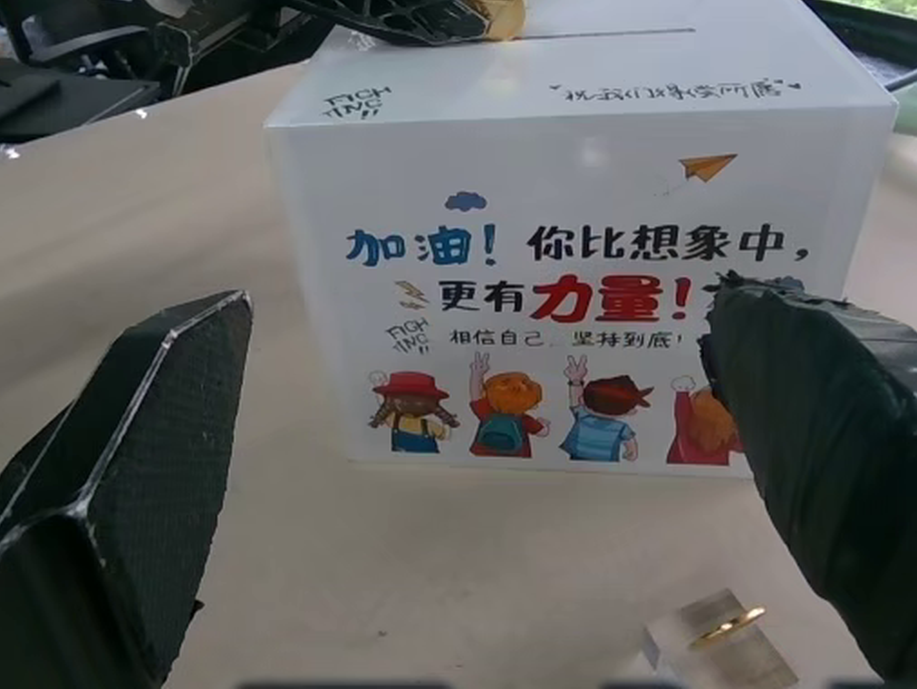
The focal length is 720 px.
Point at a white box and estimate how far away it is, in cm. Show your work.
Pixel: (531, 203)
Edges: (292, 226), (859, 226)
Span in pixels = 859 - 292 = 567 px
Physical span ~ 16.0 cm
Distance from the camera = focal length * physical span / span in pixels = 720 * 16.0 / 567 = 20.3 cm
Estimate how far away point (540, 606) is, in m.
0.230
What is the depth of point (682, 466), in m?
0.253
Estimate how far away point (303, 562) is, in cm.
25.1
